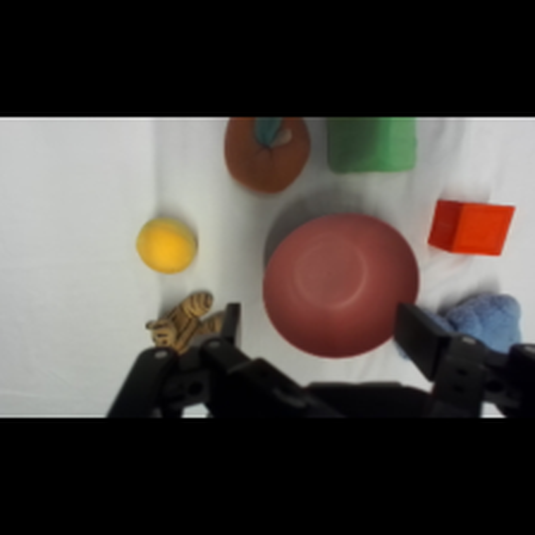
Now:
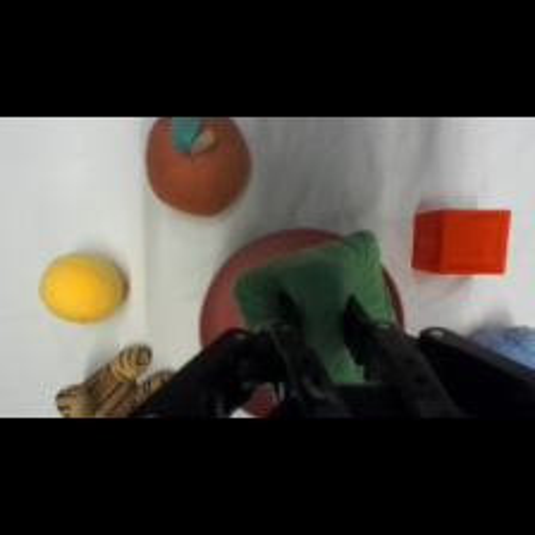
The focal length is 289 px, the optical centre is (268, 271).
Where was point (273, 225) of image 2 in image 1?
[319, 202]
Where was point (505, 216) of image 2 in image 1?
[509, 211]
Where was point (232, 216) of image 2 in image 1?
[286, 192]
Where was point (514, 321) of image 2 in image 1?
[501, 290]
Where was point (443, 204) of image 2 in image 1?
[462, 194]
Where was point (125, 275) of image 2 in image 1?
[194, 236]
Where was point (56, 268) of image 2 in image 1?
[152, 230]
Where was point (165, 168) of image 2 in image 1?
[246, 155]
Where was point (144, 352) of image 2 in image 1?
[209, 297]
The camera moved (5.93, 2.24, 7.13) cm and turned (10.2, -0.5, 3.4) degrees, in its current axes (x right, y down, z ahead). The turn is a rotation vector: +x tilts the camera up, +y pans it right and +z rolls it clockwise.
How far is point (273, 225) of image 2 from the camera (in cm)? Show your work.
Match in image 1: (319, 202)
Lens distortion: small
With the camera's turn undone = (319, 202) rotated by (-10.2, 0.5, -3.4) degrees = (318, 252)
Disparity in x = 318 − 273 = 45 px
Pixels from centre = 318 − 268 = 50 px
Depth = (focal length × move right − pixels from centre × move ahead) ÷ disparity = (289 × 5.93 − 50 × 7.13) ÷ 45 = (1713.77 − 356.5) ÷ 45 = 1357.27 ÷ 45 = 30.2 cm
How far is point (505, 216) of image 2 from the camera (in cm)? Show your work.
Match in image 1: (509, 211)
Lens distortion: small
With the camera's turn undone = (509, 211) rotated by (-10.2, 0.5, -3.4) degrees = (505, 249)
Disparity in y = 249 − 216 = 33 px
Pixels from centre = 249 − 271 = -22 px
Depth = (focal length × move down − pixels from centre × move ahead) ÷ disparity = (289 × 2.24 − (-22) × 7.13) ÷ 33 = (647.36 − (-156.86)) ÷ 33 = 804.22 ÷ 33 = 24.4 cm
